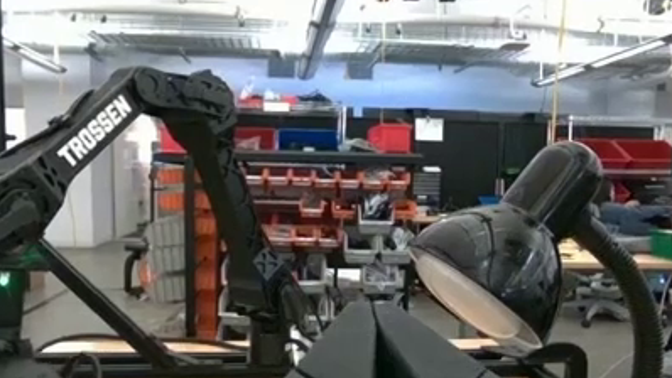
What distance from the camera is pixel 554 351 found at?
0.782m

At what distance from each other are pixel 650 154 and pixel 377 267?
8.770 feet

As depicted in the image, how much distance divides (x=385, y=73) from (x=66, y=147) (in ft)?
15.486

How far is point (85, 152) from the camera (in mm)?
500

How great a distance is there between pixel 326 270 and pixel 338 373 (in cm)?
220.6

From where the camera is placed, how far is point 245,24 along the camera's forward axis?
15.424ft

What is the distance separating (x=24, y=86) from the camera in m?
4.729

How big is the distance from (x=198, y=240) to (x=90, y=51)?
3.114 m

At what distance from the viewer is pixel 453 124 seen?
4664 mm

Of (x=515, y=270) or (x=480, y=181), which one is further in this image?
(x=480, y=181)

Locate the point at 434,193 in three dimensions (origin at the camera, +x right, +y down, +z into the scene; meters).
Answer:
(0.795, 0.042, 4.482)

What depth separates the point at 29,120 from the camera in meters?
4.729

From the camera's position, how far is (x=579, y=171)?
0.432 metres

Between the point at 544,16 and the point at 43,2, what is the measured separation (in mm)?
3929

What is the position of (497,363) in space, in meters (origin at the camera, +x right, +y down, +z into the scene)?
(0.230, 0.251, 0.775)

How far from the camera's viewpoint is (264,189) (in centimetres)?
233.1

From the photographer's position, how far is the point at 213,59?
16.279 feet

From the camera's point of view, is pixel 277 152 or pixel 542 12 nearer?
pixel 277 152

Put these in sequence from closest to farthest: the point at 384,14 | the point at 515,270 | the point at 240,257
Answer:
1. the point at 515,270
2. the point at 240,257
3. the point at 384,14

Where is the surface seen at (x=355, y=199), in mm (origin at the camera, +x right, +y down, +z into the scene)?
(79, 50, 2328)

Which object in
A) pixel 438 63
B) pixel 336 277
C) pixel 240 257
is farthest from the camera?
pixel 438 63

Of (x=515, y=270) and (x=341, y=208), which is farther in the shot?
(x=341, y=208)
